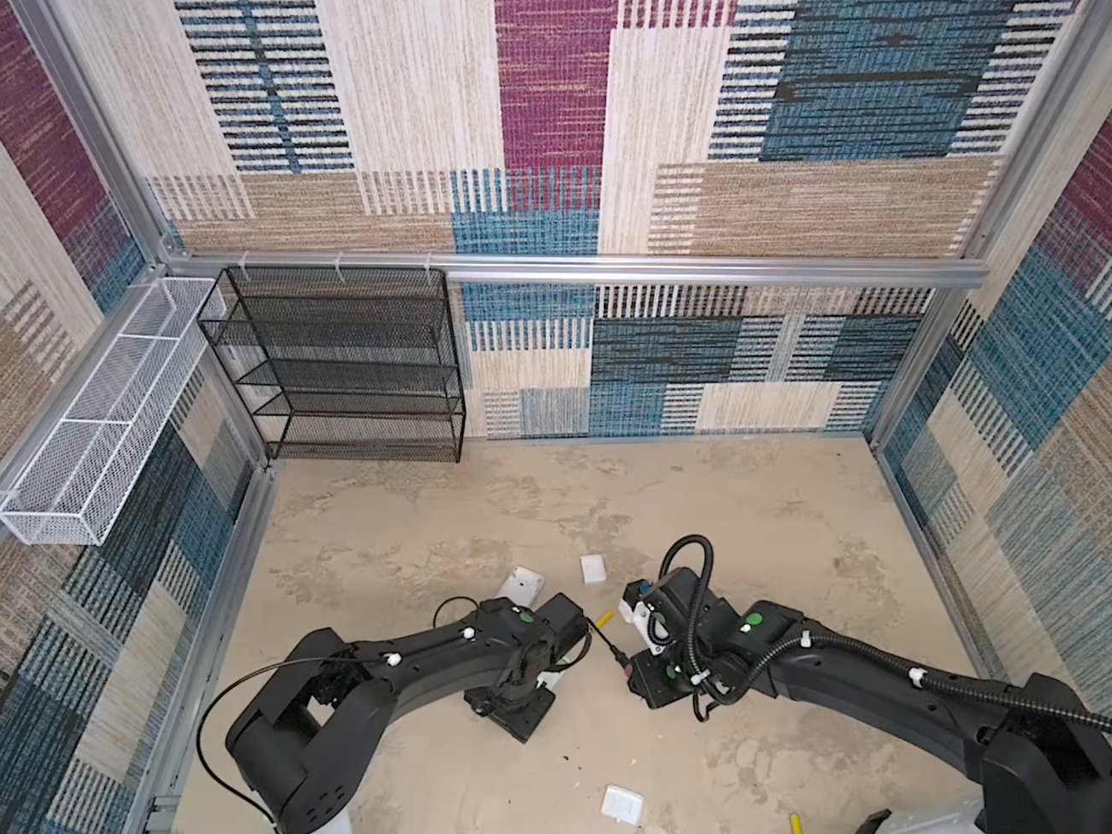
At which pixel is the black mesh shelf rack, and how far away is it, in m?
(332, 365), 1.125 m
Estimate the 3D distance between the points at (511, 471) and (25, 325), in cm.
71.8
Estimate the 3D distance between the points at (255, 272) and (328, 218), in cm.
13.3
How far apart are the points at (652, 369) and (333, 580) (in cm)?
66.1
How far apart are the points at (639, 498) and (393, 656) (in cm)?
71.8
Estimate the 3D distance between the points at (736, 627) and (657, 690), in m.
0.17
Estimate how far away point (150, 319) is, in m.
0.88
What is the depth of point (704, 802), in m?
0.83
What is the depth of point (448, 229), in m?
0.94
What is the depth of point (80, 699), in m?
0.78
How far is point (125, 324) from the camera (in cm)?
84.0
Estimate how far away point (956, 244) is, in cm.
98.2
